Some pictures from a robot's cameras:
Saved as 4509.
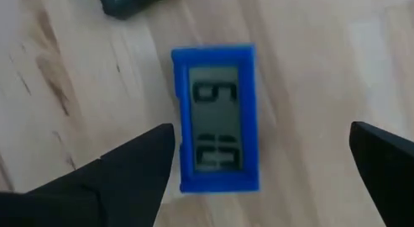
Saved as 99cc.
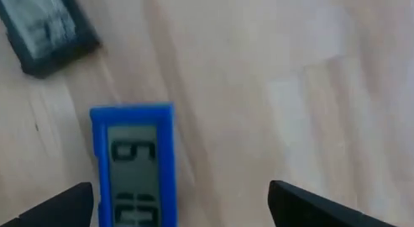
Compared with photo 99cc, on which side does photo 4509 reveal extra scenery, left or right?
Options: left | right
left
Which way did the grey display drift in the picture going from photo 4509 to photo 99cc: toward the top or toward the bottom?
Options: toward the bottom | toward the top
toward the bottom
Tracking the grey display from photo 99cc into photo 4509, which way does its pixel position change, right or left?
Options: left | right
right
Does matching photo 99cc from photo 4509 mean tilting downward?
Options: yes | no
no
